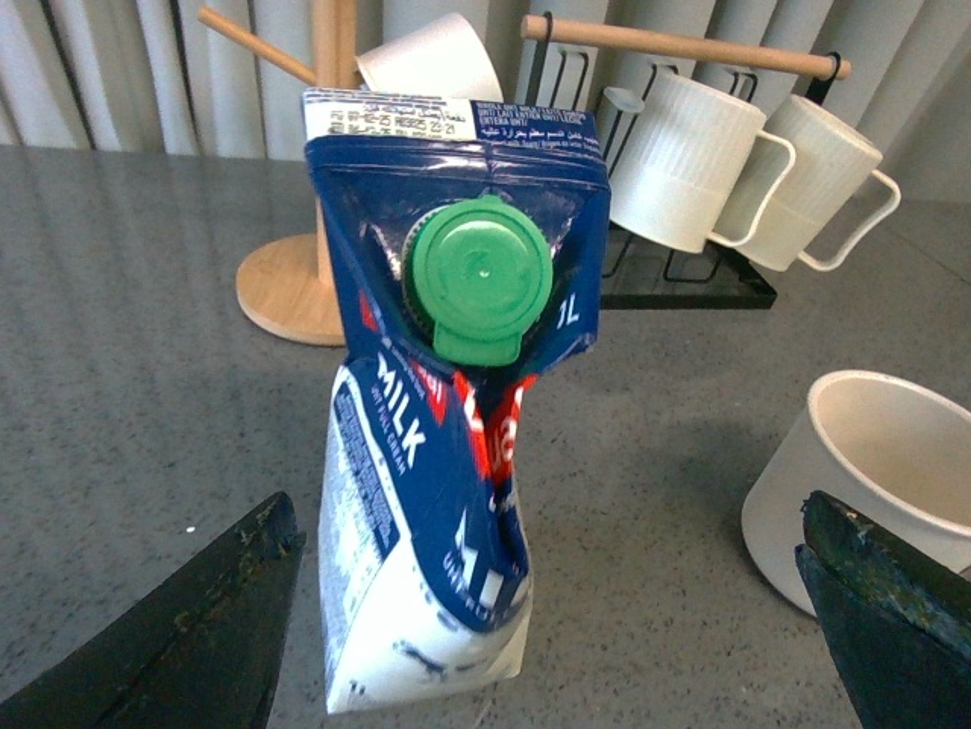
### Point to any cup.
[865, 486]

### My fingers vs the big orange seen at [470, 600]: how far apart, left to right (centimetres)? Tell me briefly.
I don't see any big orange in this image.

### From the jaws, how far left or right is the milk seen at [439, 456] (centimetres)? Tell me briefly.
2.0 centimetres left to line up with the milk seen at [439, 456].

